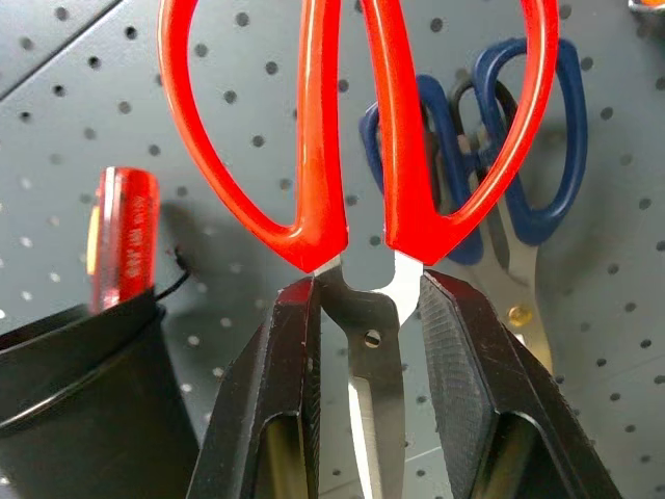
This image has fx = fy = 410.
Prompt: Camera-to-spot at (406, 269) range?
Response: 0.104 m

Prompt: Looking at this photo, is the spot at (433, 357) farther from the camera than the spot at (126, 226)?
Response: nope

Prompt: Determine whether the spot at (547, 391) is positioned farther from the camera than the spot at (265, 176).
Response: nope

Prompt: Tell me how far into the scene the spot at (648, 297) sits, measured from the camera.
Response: 0.215 m

